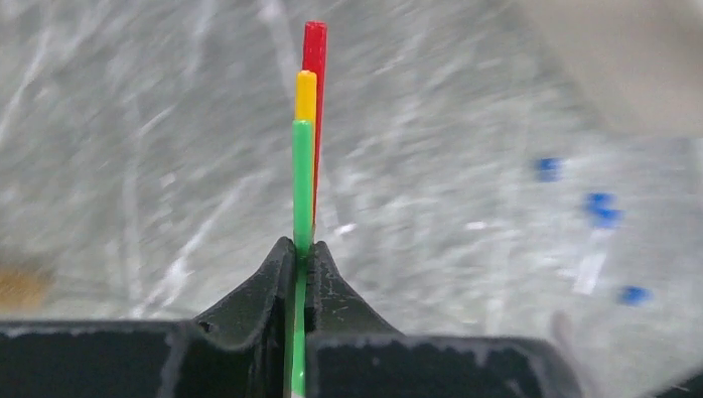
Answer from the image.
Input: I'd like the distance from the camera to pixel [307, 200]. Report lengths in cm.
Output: 12.7 centimeters
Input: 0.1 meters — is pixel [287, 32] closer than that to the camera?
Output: No
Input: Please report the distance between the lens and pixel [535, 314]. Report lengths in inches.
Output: 15.3 inches
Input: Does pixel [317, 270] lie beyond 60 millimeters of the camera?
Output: Yes
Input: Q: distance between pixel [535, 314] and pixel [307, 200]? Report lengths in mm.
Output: 329 millimeters
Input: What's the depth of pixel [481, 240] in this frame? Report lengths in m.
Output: 0.363 meters
